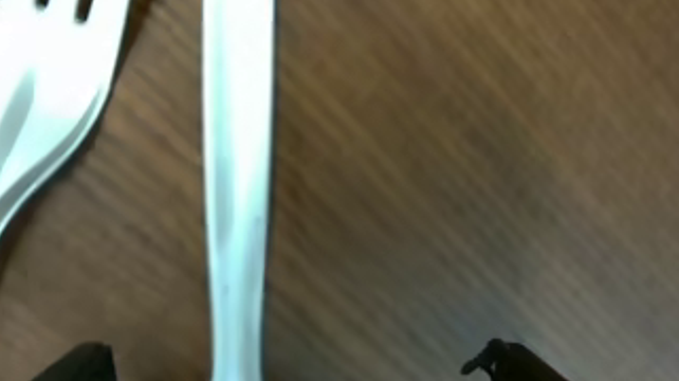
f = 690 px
Operator: For the longest reach from an image edge to the white plastic fork near (22, 68), should the arm enter from the left or right edge?
[A] right
[B] left
Robot: [A]
Operator: Which image half, left or right, should the arm drop a lid in so it is on the other side from the white plastic fork near (22, 68)?
[A] left
[B] right
Robot: [B]
